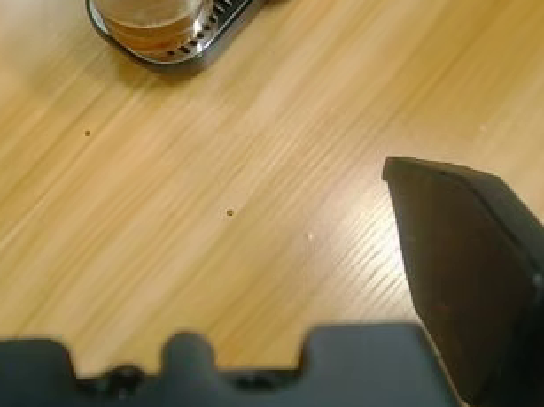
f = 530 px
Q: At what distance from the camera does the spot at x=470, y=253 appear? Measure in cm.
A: It's roughly 9.6cm from the lens.
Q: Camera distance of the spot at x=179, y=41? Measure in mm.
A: Approximately 286mm.
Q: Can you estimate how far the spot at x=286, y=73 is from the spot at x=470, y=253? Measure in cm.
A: It's about 24.2cm.
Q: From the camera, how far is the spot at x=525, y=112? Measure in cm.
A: It's roughly 32.7cm from the lens.
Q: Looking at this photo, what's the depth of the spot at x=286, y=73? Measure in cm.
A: Its depth is about 32.1cm.
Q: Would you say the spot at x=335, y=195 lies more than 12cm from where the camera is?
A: yes
